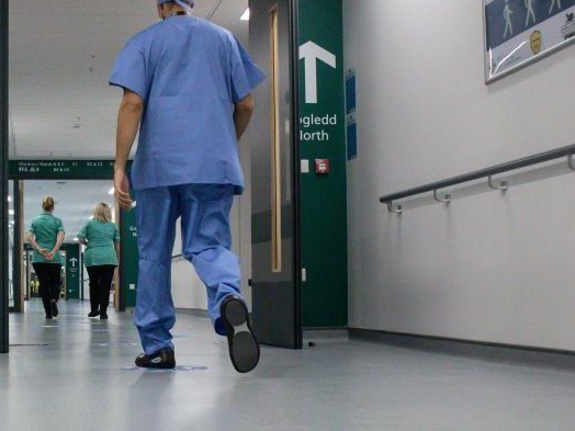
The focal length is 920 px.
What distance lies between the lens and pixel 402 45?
16.8 feet

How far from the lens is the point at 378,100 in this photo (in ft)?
17.9

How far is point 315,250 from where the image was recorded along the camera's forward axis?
19.5ft

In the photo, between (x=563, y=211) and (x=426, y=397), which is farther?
(x=563, y=211)

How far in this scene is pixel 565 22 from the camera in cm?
348

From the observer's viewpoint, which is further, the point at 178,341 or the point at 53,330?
the point at 53,330

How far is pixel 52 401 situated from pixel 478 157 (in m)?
2.43

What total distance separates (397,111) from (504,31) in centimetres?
128

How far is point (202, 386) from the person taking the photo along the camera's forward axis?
109 inches

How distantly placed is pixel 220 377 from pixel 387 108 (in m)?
2.66

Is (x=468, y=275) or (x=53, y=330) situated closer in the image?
(x=468, y=275)

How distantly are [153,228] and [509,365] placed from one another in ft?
4.87

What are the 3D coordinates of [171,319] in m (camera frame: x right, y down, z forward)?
(-0.43, 0.39, 3.41)

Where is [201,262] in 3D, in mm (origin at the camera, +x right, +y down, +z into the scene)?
(-312, 171, 3308)

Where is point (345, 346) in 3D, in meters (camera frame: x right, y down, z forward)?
(0.31, 0.71, 5.06)

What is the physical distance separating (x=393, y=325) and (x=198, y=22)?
2.34 metres

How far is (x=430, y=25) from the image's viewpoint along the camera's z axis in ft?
15.6

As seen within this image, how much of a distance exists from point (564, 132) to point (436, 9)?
146 cm

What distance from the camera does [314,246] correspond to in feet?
19.4

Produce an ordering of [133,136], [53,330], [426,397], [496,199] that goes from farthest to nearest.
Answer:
[53,330] → [496,199] → [133,136] → [426,397]

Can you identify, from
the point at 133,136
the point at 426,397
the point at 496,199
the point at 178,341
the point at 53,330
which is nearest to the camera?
the point at 426,397

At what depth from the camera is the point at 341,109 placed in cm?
600

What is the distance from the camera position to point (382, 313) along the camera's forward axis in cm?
537
